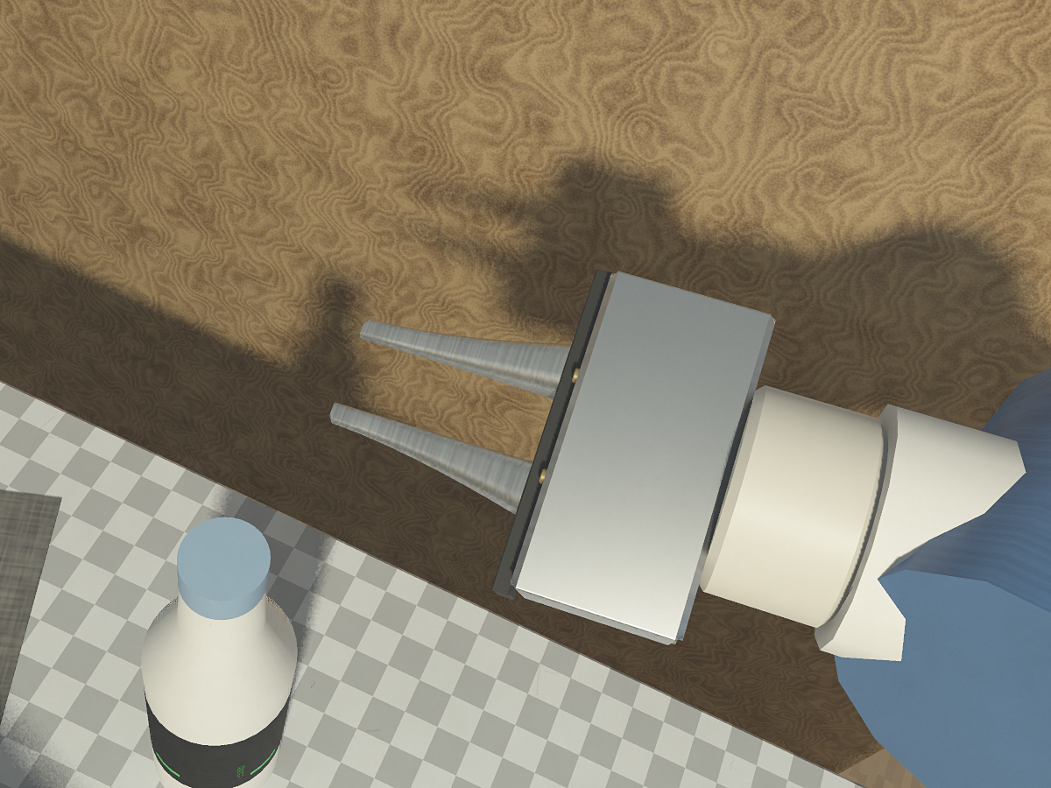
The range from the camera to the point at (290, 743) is 578 millimetres.
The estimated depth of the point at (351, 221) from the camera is 759 millimetres.
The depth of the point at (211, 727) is 439 millimetres.
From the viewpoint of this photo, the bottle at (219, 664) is 417 millimetres away.
